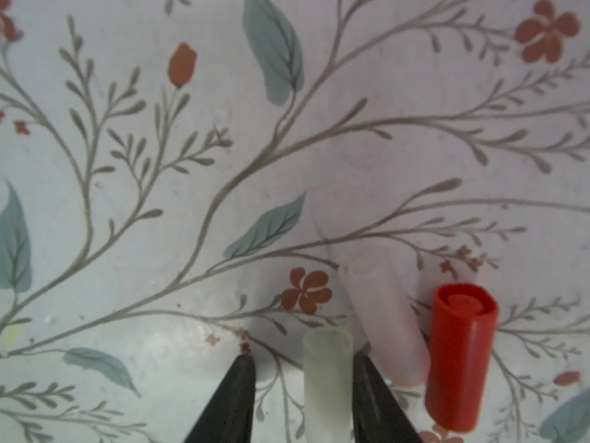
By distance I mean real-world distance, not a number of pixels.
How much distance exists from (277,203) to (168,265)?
1.53 inches

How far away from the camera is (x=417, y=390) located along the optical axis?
101 mm

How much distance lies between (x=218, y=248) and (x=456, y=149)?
7.3 cm

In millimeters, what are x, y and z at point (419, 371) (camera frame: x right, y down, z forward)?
(39, 43, 89)

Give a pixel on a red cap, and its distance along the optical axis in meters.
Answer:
(460, 355), 0.079 meters

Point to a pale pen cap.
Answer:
(327, 394)

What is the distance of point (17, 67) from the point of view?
7.5cm

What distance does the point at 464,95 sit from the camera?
7.3cm

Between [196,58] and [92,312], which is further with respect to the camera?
[92,312]

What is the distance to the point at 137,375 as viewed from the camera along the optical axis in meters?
0.102

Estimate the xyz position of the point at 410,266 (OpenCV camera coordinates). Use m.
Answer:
(0.036, 0.013, 0.087)

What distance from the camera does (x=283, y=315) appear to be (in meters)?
0.094

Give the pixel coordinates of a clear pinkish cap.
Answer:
(384, 318)

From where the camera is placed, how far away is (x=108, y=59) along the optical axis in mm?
73

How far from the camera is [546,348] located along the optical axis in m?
0.094

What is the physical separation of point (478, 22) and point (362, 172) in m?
0.045

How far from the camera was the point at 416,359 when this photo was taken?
87 millimetres

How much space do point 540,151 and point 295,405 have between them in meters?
0.107

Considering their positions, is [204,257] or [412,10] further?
[204,257]

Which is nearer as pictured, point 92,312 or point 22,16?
point 22,16
